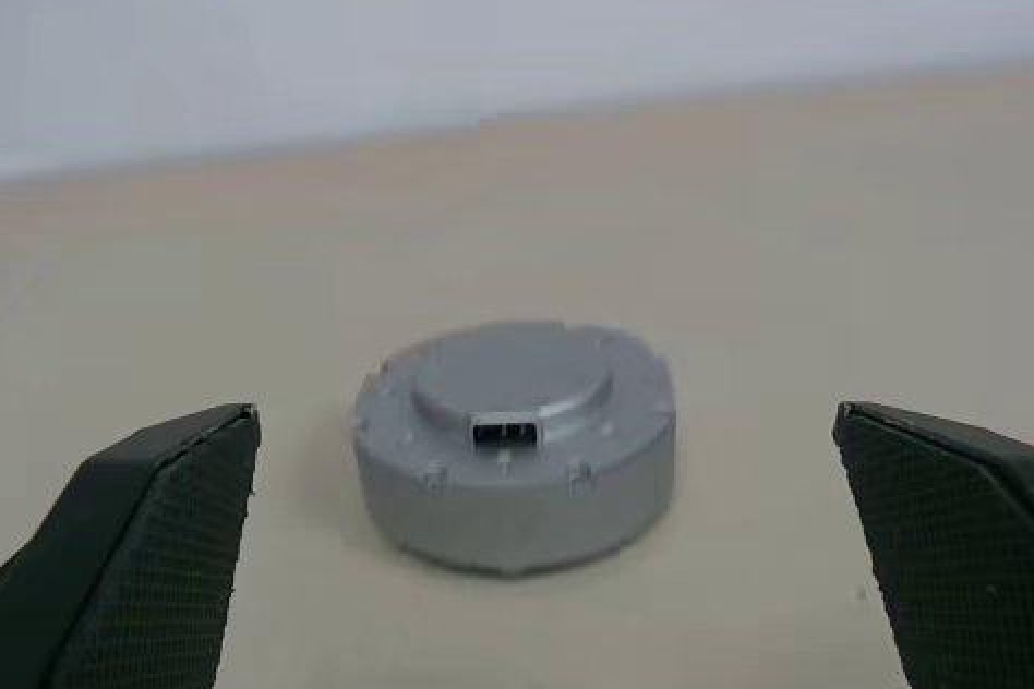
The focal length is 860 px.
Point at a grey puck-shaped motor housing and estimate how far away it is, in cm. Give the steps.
Location: (511, 439)
Opposite edges: (356, 448), (672, 448)
Size in pixels = 672 - 356 = 316 px
True size ≈ 7.7 cm
Depth = focal length · true size / size in pixels = 860 · 7.7 / 316 = 21.0 cm
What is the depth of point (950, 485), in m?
0.079
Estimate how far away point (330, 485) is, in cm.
24.6
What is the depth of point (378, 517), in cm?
21.7
